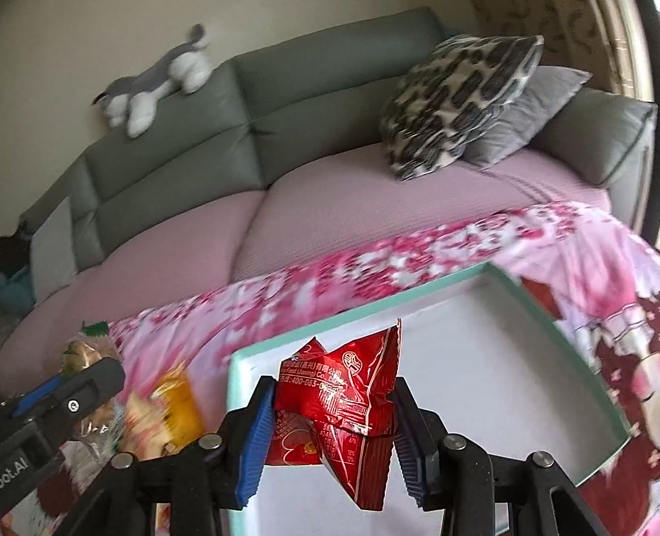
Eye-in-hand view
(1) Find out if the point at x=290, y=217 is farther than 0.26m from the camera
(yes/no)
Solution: yes
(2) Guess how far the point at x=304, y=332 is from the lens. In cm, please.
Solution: About 30.3cm.
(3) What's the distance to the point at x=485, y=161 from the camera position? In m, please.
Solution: The depth is 0.521m.
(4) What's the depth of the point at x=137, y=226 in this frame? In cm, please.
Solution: Estimated at 100.7cm.
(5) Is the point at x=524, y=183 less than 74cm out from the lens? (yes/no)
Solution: yes
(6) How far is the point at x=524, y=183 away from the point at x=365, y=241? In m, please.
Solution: roughly 0.329m
